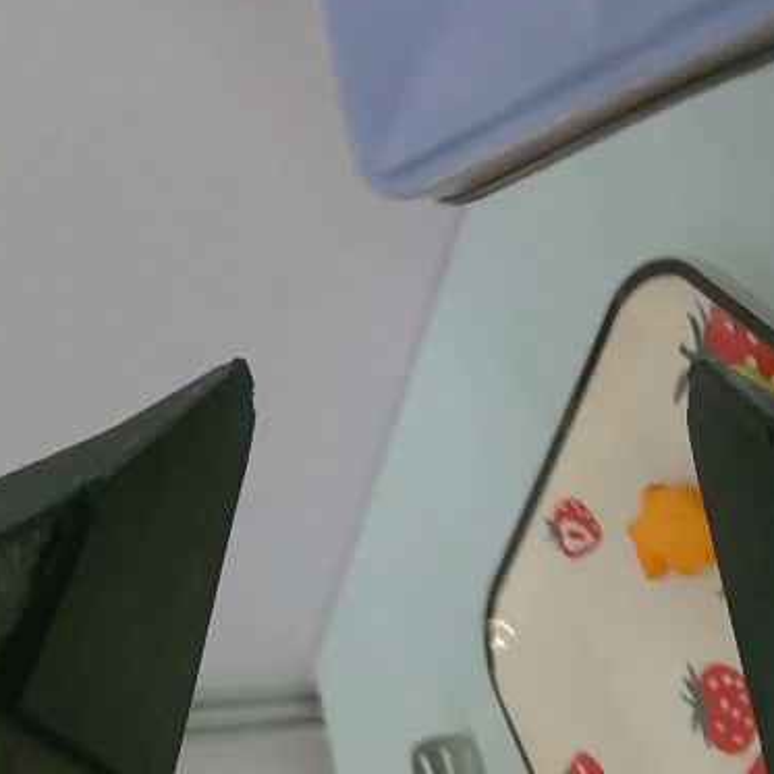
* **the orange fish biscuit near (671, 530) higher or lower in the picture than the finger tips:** Lower.
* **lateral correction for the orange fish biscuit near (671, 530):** Right: 82 millimetres.
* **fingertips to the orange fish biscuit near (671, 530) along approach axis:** 53 millimetres.
